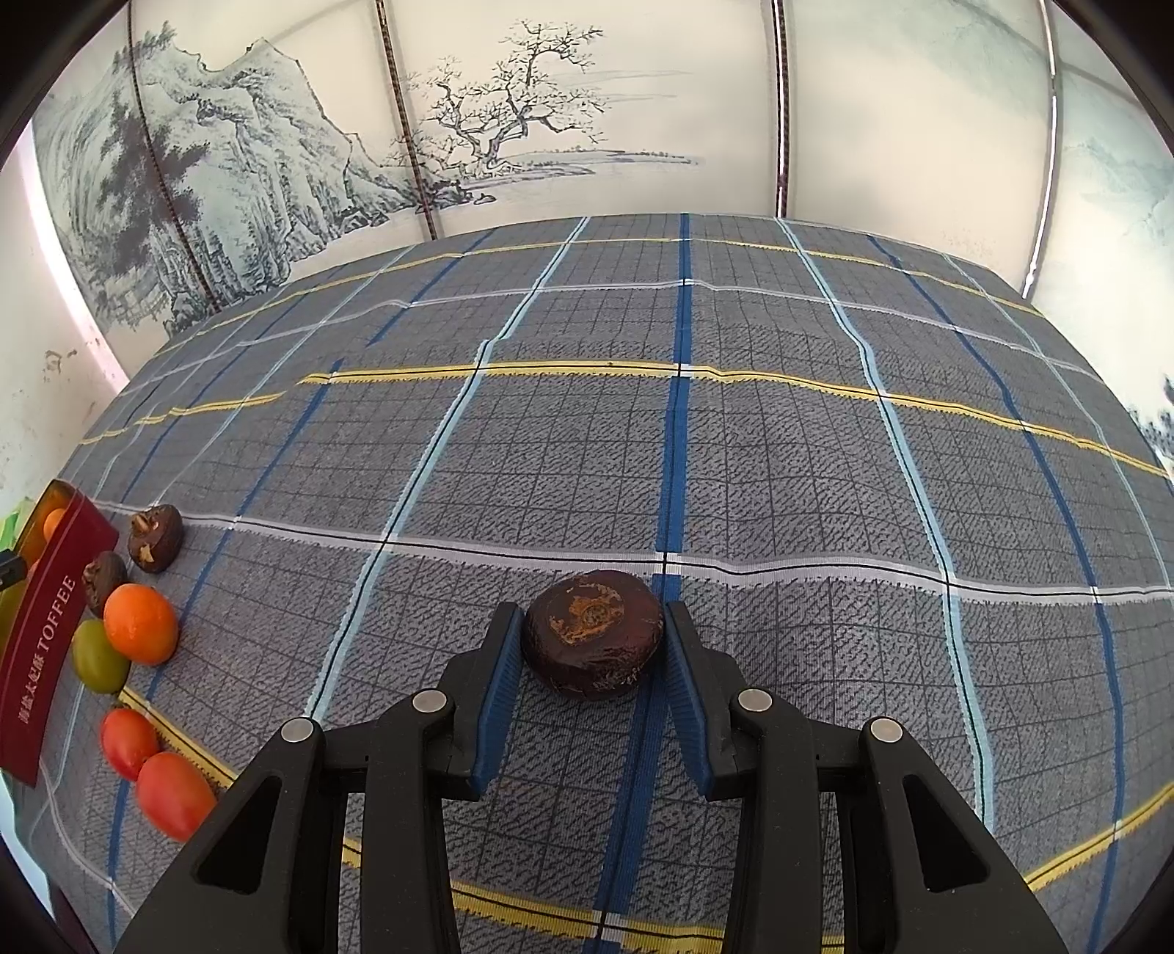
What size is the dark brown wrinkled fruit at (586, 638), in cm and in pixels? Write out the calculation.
Real size ≈ 3.6 cm
Endpoints: (557, 690), (624, 573)
Size in the image = √((624 - 557)² + (690 - 573)²) = 135 px
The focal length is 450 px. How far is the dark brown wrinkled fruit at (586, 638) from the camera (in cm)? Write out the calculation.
Depth = focal length × real size / size in the image = 450 × 3.6 / 135 = 12.0 cm
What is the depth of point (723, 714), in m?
0.074
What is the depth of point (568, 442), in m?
0.186
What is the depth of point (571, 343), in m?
0.238
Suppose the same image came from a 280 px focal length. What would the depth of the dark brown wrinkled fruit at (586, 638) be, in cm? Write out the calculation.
Depth = focal length × real size / size in the image = 280 × 3.6 / 135 = 7.5 cm
